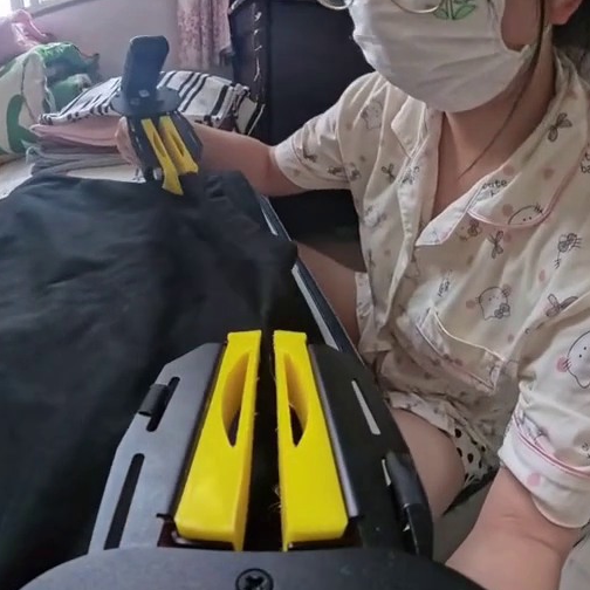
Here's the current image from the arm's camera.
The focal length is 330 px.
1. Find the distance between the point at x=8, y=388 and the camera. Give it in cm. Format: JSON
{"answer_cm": 20.3}
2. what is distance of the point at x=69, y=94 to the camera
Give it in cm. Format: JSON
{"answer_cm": 103.5}
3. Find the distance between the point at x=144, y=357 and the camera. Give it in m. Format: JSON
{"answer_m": 0.248}
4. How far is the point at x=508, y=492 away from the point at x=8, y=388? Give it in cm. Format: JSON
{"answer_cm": 45.3}
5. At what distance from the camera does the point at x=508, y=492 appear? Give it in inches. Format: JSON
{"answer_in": 9.2}
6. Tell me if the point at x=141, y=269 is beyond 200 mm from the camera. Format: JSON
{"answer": true}
